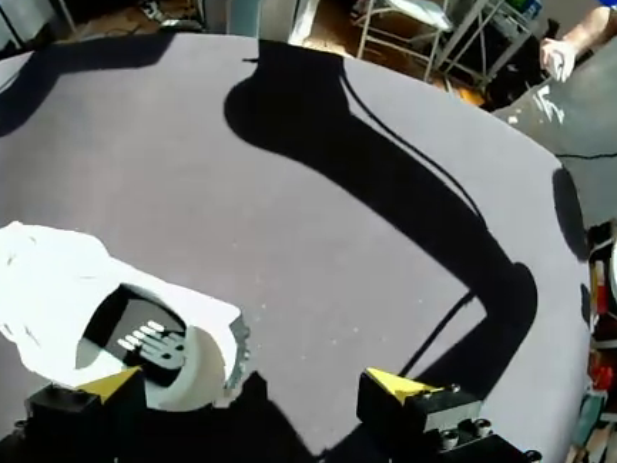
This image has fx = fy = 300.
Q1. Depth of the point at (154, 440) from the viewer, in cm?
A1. roughly 19.9 centimetres

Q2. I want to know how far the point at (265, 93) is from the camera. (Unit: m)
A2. roughly 0.332 metres

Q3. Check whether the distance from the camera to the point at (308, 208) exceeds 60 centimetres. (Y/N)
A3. N

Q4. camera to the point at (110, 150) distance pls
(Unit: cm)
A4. roughly 26.9 centimetres

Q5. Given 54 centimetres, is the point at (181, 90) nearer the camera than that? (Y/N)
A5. Y

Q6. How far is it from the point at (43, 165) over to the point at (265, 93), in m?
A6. roughly 0.281 metres

